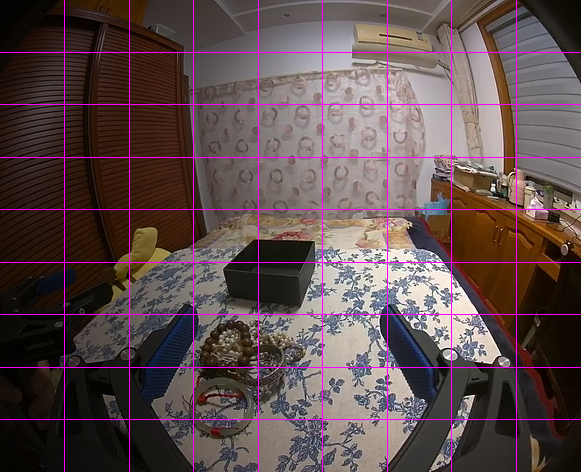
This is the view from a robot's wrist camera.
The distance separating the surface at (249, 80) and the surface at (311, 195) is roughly 1.4 m.
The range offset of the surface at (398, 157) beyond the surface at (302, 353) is 1.6 m.
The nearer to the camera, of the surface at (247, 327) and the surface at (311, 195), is the surface at (247, 327).
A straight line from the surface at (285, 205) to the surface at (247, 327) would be 2.1 m long.
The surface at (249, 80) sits 1.8 m from the camera.
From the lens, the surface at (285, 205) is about 2.3 m away.
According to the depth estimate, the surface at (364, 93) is 1.7 m from the camera.
